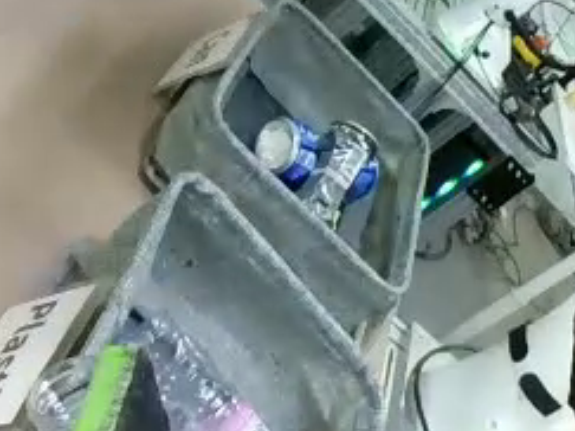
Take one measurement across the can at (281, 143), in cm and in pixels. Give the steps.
Real size ≈ 5.8 cm
Endpoints: (264, 129), (313, 169)
Size in the image = sqrt((313 - 264)^2 + (169 - 129)^2) = 63 px
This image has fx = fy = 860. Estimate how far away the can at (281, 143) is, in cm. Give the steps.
Distance from the camera = focal length * real size / size in the image = 860 * 5.8 / 63 = 79.2 cm
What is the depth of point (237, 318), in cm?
57.2
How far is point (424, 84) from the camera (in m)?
1.917
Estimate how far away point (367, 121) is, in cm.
90.6
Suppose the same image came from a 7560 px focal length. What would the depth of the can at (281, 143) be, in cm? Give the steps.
Distance from the camera = focal length * real size / size in the image = 7560 * 5.8 / 63 = 696.0 cm
